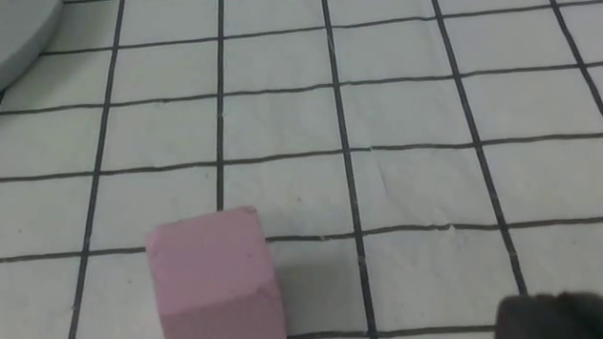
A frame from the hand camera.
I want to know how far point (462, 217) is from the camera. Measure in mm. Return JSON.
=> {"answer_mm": 302}
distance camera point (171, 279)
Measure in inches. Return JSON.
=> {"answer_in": 9.6}
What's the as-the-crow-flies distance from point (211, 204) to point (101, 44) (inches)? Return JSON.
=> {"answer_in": 4.5}
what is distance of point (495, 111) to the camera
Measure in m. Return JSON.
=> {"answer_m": 0.338}
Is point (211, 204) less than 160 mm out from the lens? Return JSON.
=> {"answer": false}
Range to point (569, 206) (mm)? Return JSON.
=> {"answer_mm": 304}
